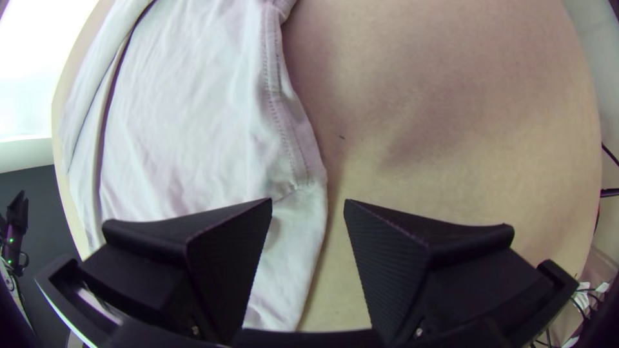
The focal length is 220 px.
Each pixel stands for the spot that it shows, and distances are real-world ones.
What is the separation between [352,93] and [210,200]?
0.133m

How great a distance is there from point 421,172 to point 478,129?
5.0 centimetres

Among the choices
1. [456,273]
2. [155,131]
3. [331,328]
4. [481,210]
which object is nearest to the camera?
[456,273]

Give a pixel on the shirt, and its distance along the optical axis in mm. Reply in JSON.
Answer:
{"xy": [193, 115], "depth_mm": 160}

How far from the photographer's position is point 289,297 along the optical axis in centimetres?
15.0

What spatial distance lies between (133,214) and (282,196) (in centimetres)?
21.6

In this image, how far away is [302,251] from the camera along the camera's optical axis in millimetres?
144

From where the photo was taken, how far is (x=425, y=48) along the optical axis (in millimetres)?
117

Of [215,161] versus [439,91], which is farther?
[215,161]

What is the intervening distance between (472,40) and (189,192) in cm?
24.8

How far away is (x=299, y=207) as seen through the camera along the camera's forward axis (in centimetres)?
14.1

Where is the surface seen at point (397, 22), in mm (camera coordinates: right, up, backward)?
(58, 81, -119)

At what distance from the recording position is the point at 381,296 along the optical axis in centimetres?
6.3

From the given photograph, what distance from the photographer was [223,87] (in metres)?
0.151

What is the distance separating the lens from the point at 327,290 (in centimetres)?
14.5

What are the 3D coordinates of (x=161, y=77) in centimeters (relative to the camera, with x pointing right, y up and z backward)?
(-13.8, 6.5, -16.8)

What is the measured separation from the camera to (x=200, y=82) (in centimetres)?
15.6

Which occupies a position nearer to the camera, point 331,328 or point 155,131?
point 331,328
